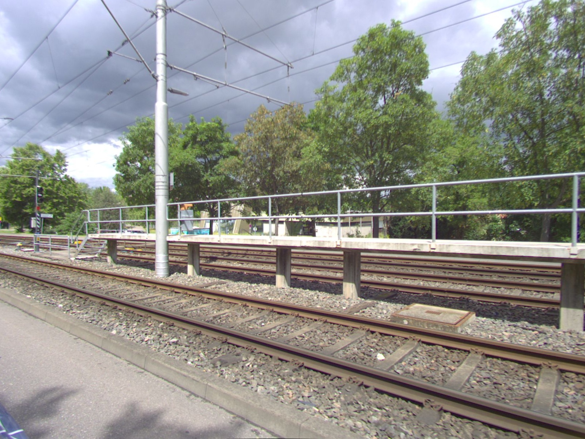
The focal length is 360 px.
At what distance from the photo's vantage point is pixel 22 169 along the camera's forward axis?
57383mm

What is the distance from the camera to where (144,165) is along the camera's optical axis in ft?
108

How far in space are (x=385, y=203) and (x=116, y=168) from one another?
2260 centimetres

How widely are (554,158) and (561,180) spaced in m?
2.29

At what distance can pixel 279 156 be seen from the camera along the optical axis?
2174cm

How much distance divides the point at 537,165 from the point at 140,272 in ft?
57.7

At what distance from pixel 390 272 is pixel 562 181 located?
10.1 m

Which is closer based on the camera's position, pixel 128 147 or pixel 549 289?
pixel 549 289

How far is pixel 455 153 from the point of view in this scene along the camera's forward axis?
76.8 feet

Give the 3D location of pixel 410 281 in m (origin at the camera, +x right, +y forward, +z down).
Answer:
(2.73, 8.59, 1.40)

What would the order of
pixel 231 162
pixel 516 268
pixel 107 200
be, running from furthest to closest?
pixel 107 200 → pixel 231 162 → pixel 516 268

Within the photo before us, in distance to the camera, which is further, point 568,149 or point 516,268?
point 568,149

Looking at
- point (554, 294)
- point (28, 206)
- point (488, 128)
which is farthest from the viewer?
point (28, 206)

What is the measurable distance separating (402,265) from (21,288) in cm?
971

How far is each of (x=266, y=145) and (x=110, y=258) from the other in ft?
36.1

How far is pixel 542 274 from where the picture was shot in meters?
8.81

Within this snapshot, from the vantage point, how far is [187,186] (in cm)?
3099

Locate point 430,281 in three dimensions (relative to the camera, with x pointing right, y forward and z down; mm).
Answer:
(3160, 8578, 1380)

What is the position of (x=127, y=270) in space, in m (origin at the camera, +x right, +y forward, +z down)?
(-5.19, 11.26, 1.55)

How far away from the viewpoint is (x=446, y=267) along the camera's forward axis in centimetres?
1007

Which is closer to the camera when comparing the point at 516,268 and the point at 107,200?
the point at 516,268

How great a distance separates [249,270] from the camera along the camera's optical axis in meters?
10.2

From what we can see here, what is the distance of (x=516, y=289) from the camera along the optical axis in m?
7.52
